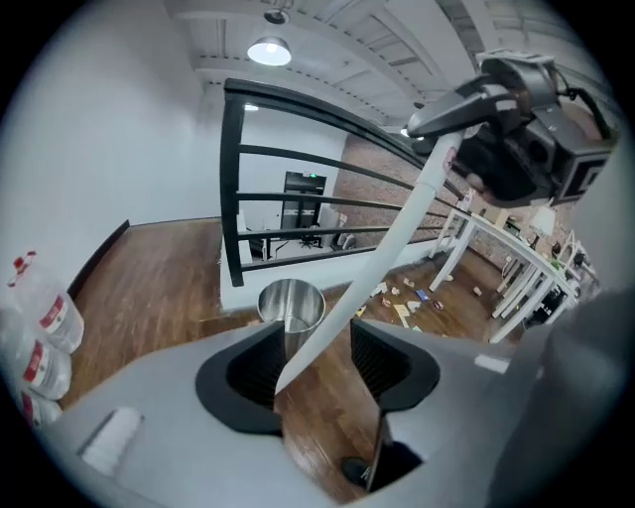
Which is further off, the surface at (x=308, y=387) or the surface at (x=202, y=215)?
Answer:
The surface at (x=202, y=215).
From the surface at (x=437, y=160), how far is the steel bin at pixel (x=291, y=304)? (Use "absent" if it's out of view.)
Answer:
0.66 m.
